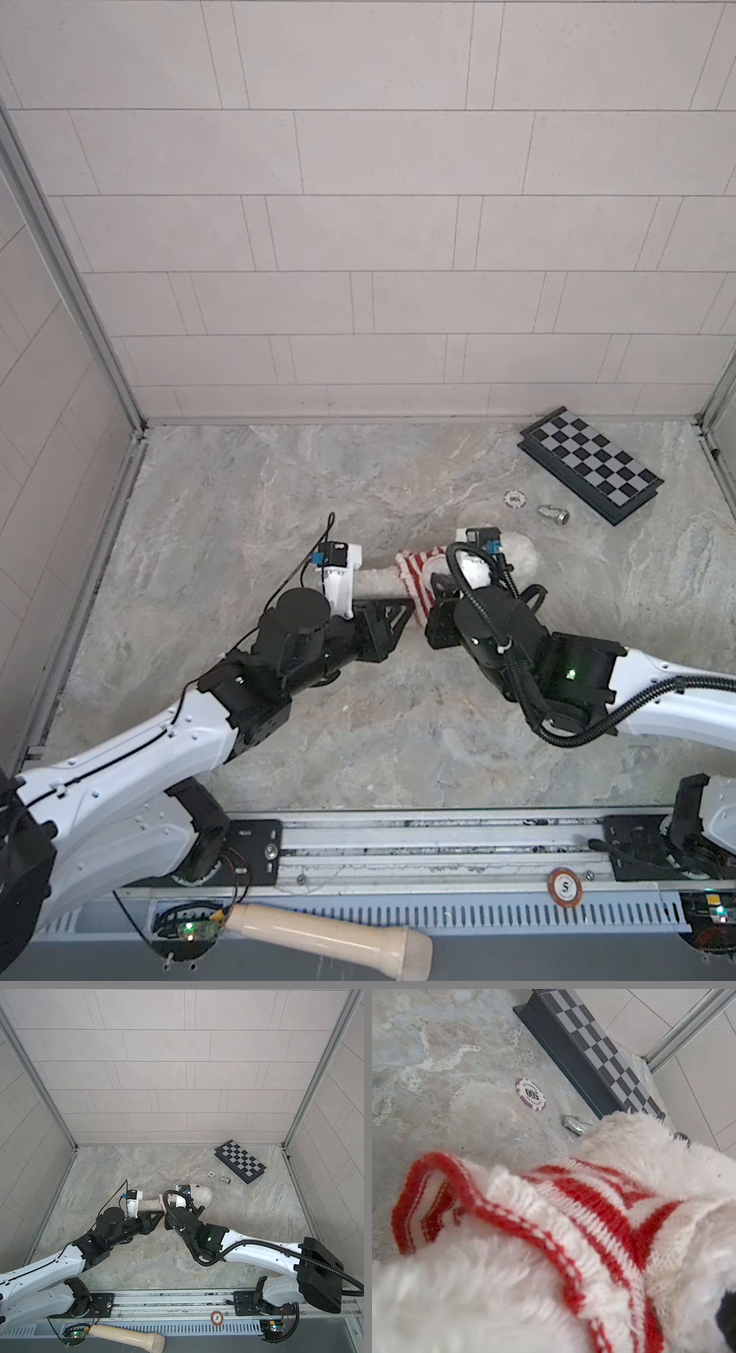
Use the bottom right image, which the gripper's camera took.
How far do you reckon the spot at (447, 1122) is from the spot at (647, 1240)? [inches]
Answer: ~11.0 inches
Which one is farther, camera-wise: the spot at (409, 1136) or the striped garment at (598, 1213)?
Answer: The spot at (409, 1136)
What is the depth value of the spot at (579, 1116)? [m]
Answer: ~0.481 meters
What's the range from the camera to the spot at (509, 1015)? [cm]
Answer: ~51.5 centimeters
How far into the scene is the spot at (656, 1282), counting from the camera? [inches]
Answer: ~3.8 inches
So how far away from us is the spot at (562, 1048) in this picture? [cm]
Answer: ~52.5 centimeters
